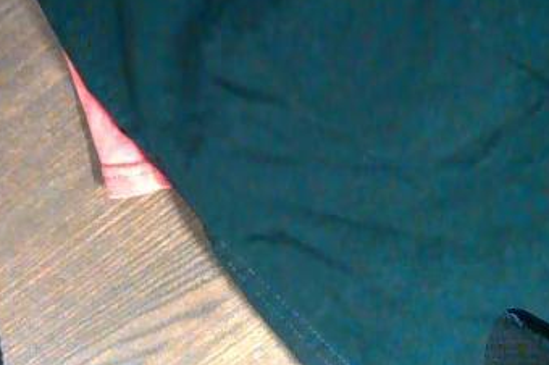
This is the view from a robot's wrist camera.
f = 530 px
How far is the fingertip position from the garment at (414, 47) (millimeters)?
176
